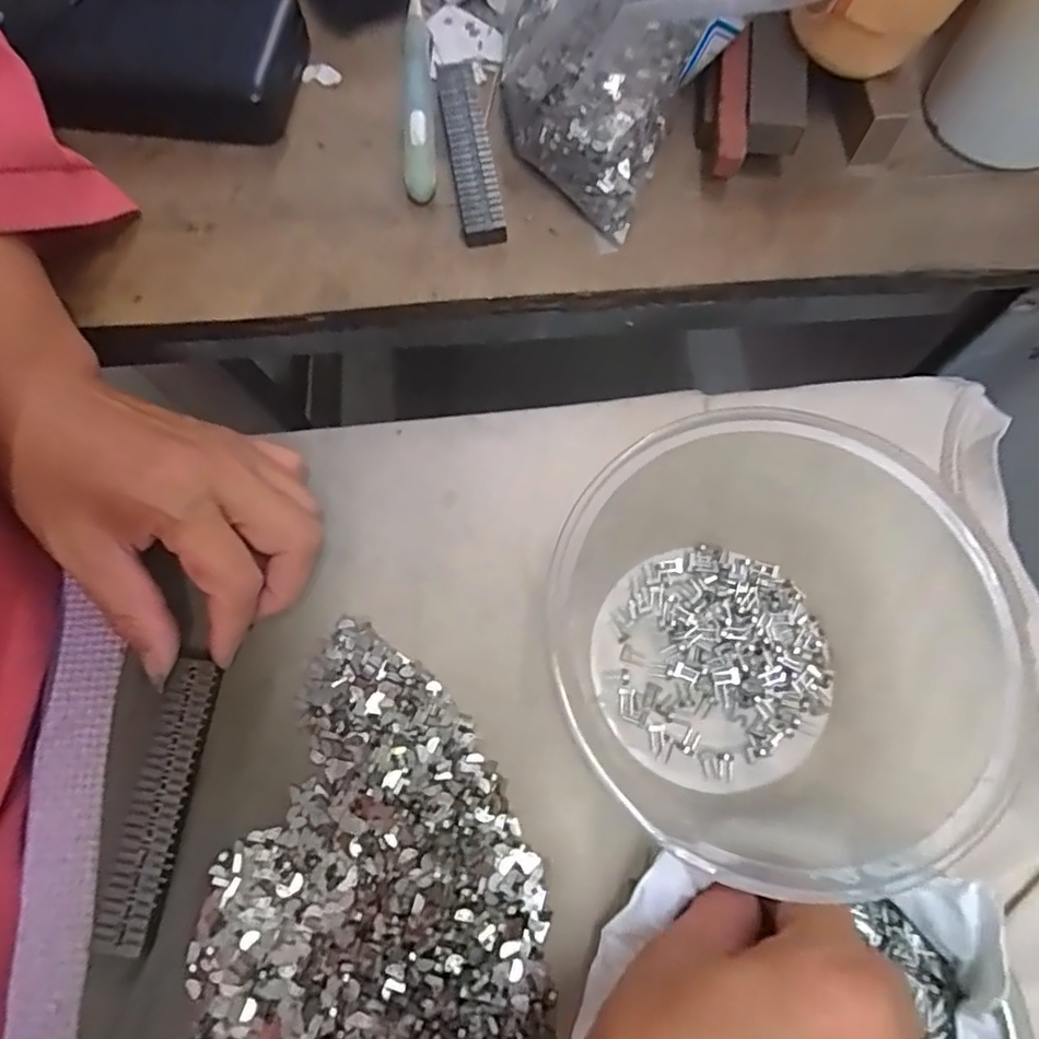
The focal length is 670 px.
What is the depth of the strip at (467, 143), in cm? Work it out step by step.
Endpoints: (455, 63), (489, 244)
True span ~ 8.5 cm
Span in pixels = sqrt((489 - 455)**2 + (244 - 63)**2) = 184 px
Distance = focal length * true span / span in pixels = 670 * 8.5 / 184 = 31.0 cm
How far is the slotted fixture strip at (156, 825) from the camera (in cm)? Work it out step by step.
Endpoints: (201, 658), (115, 955)
True span ~ 11.2 cm
Span in pixels = sqrt((201 - 115)**2 + (955 - 658)**2) = 309 px
Distance = focal length * true span / span in pixels = 670 * 11.2 / 309 = 24.3 cm
